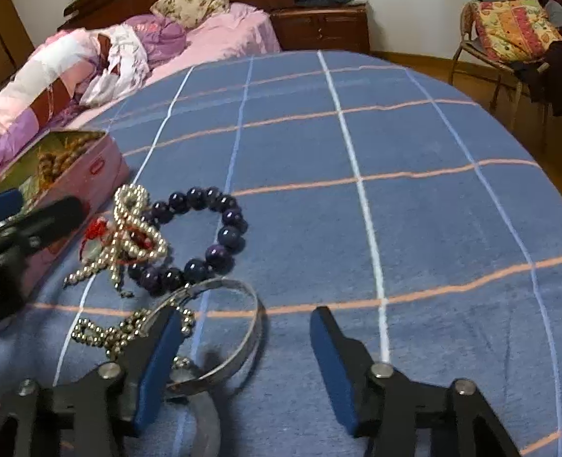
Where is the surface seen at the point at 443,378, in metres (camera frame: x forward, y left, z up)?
(0.104, -0.073, -0.063)

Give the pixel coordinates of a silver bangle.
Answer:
(245, 348)

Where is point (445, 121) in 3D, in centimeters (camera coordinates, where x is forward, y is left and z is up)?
(21.4, -14.2, 8.9)

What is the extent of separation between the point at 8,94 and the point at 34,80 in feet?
0.38

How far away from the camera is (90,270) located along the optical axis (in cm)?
17.5

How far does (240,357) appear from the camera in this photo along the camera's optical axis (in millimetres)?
122

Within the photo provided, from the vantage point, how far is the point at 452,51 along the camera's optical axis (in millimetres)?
1509

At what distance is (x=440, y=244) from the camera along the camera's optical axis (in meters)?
0.15

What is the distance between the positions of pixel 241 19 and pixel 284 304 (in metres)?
1.62

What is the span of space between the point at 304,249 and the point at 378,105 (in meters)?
0.16

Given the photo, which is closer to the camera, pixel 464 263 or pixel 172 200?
pixel 464 263

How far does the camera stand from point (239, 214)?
180 mm

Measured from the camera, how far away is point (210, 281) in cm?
15.9

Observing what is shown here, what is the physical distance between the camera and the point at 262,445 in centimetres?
10.1

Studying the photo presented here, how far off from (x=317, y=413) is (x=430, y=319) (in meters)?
0.07

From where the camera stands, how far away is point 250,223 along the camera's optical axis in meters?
0.18

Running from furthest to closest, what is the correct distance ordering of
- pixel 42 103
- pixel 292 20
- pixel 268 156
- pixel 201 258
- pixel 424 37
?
pixel 424 37 → pixel 292 20 → pixel 42 103 → pixel 268 156 → pixel 201 258

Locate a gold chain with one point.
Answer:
[114, 333]

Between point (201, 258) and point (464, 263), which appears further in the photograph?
point (201, 258)
